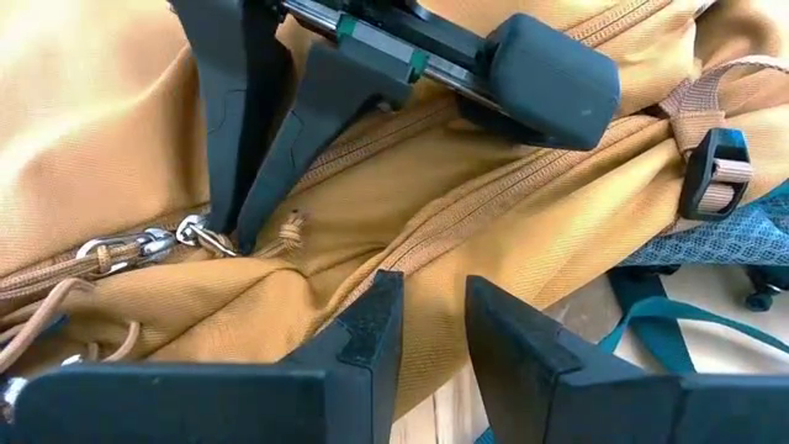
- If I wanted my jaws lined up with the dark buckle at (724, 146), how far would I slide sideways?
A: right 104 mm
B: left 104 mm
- A
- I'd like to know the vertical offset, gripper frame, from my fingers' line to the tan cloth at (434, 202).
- up 14 mm
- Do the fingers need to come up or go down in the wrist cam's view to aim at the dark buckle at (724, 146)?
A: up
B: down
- A
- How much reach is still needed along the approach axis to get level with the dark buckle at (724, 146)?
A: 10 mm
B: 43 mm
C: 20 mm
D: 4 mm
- B
